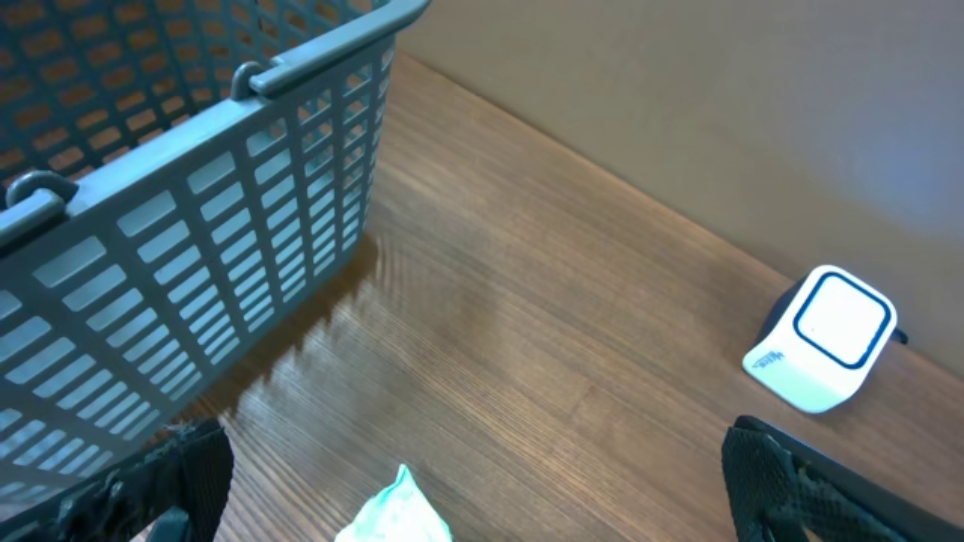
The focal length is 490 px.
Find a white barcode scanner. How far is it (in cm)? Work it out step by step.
Pixel: (832, 321)
Edges: (772, 390), (873, 289)
Size in the image = √((873 − 772)² + (390 − 289)²) = 143 px
True size ≈ 14.1 cm
Depth = focal length × true size ÷ size in the image = 490 × 14.1 ÷ 143 = 48.3 cm
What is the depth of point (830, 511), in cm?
6.8
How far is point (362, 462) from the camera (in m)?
0.40
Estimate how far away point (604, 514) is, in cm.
41.1
